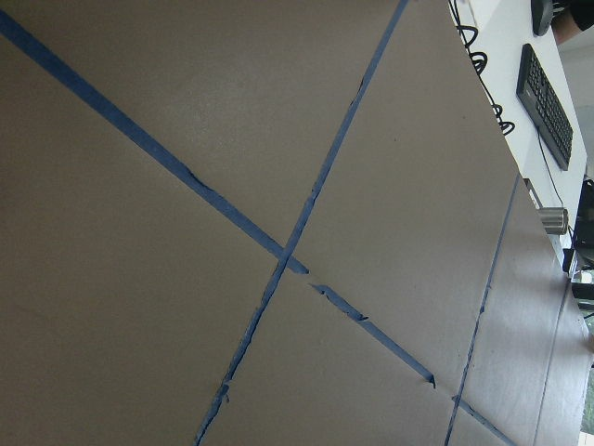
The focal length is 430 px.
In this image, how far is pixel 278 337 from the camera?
0.350m

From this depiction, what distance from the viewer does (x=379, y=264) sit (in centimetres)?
45.0

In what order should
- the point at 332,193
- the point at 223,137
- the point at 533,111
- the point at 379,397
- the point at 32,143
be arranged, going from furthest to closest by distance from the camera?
the point at 533,111 > the point at 379,397 > the point at 332,193 > the point at 223,137 > the point at 32,143

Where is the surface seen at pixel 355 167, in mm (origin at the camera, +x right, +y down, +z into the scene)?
(56, -56, 418)

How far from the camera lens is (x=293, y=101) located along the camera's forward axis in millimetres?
357

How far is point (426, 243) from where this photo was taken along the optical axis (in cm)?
52.0

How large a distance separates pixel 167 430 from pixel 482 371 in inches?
20.49

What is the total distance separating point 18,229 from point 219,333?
0.476ft

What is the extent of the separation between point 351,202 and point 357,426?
8.74 inches

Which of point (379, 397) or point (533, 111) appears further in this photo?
point (533, 111)

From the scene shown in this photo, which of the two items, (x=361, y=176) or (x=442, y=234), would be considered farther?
(x=442, y=234)

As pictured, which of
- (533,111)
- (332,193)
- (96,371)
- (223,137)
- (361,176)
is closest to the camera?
(96,371)

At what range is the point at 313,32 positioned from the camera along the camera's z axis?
0.371 metres

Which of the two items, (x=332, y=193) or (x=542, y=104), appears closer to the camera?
(x=332, y=193)

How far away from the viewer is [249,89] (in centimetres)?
32.3

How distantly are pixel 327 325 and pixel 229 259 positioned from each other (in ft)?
0.418

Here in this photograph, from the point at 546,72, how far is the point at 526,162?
290 millimetres

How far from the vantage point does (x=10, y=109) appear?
0.711 feet

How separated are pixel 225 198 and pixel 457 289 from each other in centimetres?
39.3

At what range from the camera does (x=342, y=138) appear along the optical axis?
0.402 metres

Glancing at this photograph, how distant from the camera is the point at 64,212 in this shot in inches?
9.27

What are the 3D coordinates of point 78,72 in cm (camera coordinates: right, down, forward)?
(-12.1, -8.5, 23.9)

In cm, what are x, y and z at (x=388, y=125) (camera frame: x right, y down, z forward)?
(9.6, -10.5, 45.7)
